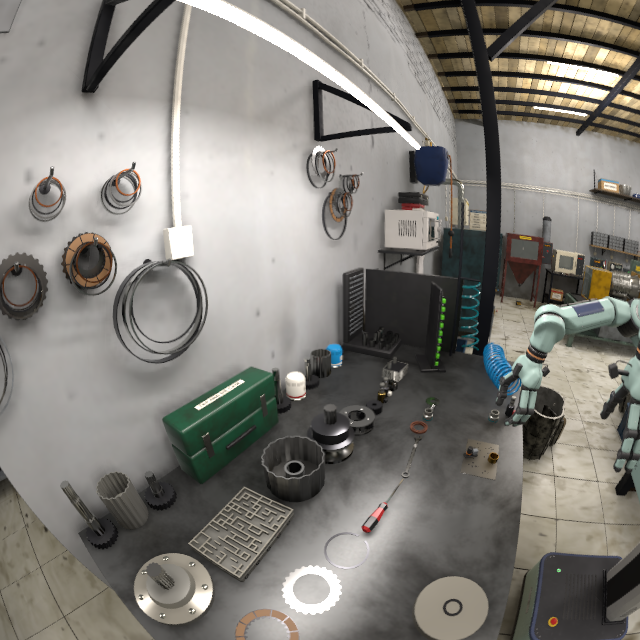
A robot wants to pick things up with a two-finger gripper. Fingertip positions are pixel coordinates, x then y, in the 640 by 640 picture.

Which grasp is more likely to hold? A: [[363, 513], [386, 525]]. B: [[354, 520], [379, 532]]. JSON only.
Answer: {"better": "A", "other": "off_balance"}

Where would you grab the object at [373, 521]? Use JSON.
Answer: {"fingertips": [[369, 508], [389, 518]]}

